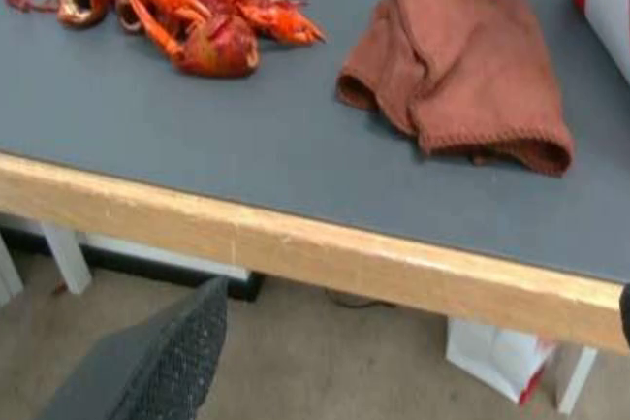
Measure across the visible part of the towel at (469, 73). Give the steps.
Physical span: about 13.1 cm
Edge pixels: (354, 46), (560, 95)
Span in pixels = sqrt((560 - 354)^2 + (95 - 46)^2) = 212 px
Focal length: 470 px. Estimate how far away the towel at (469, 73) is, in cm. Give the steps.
Depth = focal length * physical span / span in pixels = 470 * 13.1 / 212 = 29.0 cm
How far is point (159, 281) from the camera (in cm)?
119.3
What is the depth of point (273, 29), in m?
0.32
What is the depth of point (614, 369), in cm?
112.7
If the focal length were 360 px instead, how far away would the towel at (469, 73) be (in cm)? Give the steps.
Depth = focal length * physical span / span in pixels = 360 * 13.1 / 212 = 22.2 cm
